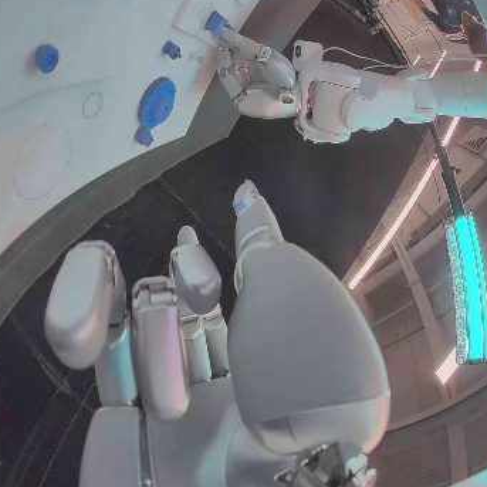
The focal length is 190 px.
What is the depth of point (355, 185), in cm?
96.0
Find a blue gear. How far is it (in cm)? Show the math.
Pixel: (155, 102)
Opposite edges: (145, 127), (169, 80)
Apparent span = √((169 − 145)² + (127 − 80)²) = 53 px
Real span ≈ 5.9 cm
Depth = focal length × real span ÷ apparent span = 190 × 5.9 ÷ 53 = 21.2 cm
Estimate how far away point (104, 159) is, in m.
0.195
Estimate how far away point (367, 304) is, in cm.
260.4
